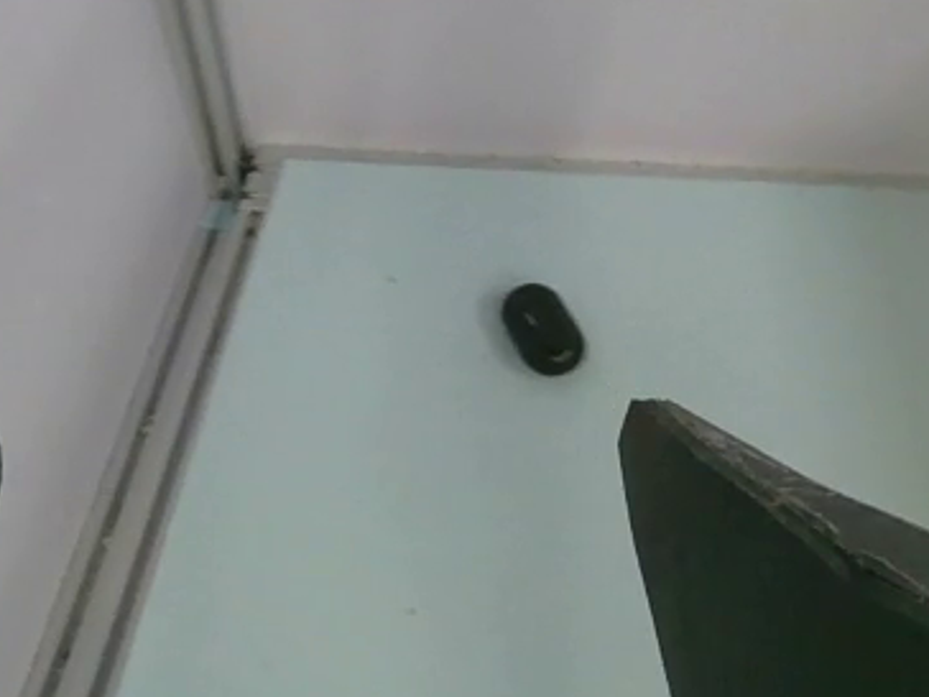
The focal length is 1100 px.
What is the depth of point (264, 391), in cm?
67.5
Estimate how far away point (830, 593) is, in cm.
8.9
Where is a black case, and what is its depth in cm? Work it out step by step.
Pixel: (539, 328)
Edges: (515, 286), (566, 371)
Span in pixels = √((566 - 515)² + (371 - 286)²) = 99 px
True span ≈ 6.1 cm
Depth = focal length · true span / span in pixels = 1100 · 6.1 / 99 = 67.8 cm
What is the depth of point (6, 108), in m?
0.547
